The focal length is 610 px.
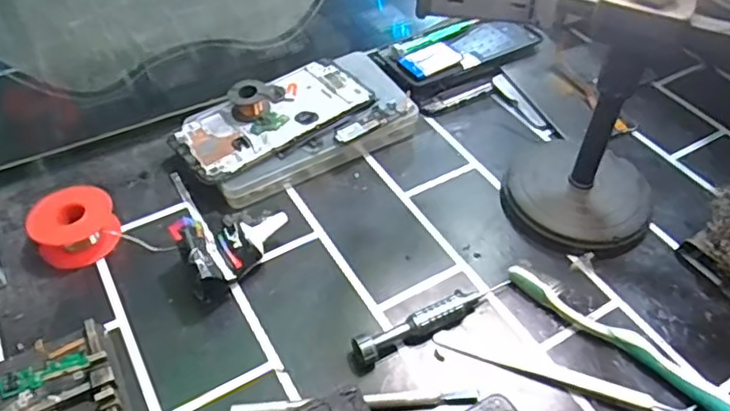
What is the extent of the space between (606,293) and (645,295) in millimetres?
25

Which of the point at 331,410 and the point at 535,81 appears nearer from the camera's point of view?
the point at 331,410

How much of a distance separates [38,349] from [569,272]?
13.32 inches

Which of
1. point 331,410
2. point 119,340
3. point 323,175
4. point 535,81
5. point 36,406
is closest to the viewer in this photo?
point 331,410

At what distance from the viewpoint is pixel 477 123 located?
52.1 cm

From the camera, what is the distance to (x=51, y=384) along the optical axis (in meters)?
0.353

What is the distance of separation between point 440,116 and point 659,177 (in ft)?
0.595

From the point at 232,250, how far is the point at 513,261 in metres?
0.187

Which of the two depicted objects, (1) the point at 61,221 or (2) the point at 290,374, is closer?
(2) the point at 290,374

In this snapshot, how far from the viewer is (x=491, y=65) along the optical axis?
554 millimetres

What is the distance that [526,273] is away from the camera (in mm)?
401

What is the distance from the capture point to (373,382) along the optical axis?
36.6cm

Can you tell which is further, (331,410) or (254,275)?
(254,275)

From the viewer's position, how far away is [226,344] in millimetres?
383

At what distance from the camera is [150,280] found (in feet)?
1.352

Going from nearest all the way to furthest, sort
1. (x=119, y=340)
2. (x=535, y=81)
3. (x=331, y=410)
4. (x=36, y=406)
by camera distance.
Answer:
(x=331, y=410)
(x=36, y=406)
(x=119, y=340)
(x=535, y=81)

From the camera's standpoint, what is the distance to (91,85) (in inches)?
18.05

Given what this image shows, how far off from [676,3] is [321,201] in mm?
265

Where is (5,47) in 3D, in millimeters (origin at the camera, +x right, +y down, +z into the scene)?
(-244, -108, 415)

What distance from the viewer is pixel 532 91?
0.541 metres

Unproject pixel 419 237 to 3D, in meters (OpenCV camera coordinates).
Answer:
(0.039, 0.022, 0.440)

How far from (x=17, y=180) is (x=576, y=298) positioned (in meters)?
0.421

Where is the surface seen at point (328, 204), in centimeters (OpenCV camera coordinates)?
(-2.7, -0.1, 45.8)
